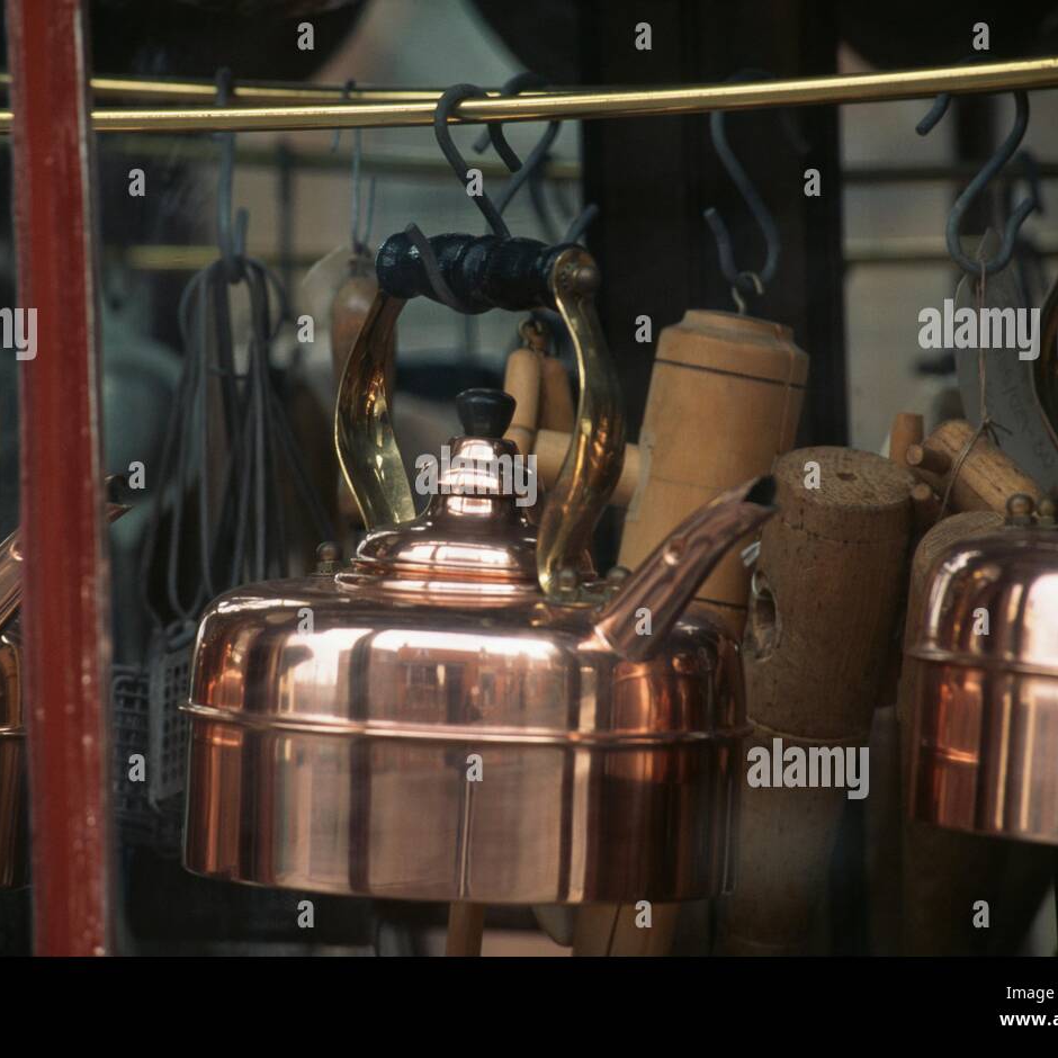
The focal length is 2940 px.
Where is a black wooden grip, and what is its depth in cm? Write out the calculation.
Pixel: (471, 271)
Edge pixels: (375, 265), (547, 276)
Apparent span = √((547 - 375)² + (276 - 265)²) = 172 px
Physical span ≈ 6.7 cm
Distance from the camera = focal length × physical span / apparent span = 2940 × 6.7 / 172 = 114.5 cm
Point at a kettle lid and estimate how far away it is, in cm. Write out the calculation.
Pixel: (463, 516)
Edge pixels: (419, 591), (514, 401)
Apparent span = √((514 - 419)² + (591 - 401)²) = 212 px
Physical span ≈ 8.3 cm
Distance from the camera = focal length × physical span / apparent span = 2940 × 8.3 / 212 = 115.1 cm
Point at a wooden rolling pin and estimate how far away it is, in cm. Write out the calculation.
Pixel: (682, 472)
Edge pixels: (612, 950), (726, 313)
Apparent span = √((726 - 612)² + (950 - 313)²) = 647 px
Physical span ≈ 28.0 cm
Distance from the camera = focal length × physical span / apparent span = 2940 × 28.0 / 647 = 127.2 cm
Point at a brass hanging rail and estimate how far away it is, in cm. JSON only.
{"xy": [538, 108], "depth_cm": 121.0}
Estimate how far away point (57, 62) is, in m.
0.991
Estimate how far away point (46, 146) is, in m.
0.991
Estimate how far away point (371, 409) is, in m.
1.213
